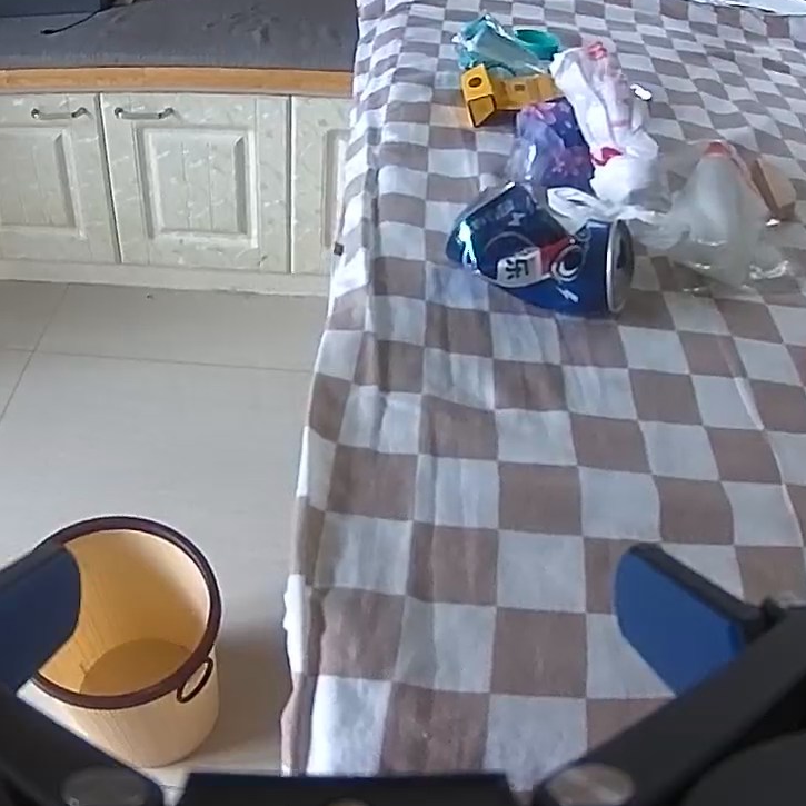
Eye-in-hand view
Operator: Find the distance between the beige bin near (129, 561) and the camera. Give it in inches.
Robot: 37.8 inches
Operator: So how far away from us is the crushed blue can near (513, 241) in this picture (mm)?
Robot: 471 millimetres
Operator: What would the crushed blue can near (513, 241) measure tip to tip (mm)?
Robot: 105 millimetres
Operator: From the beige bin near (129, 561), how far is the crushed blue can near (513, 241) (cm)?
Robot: 69.0 centimetres
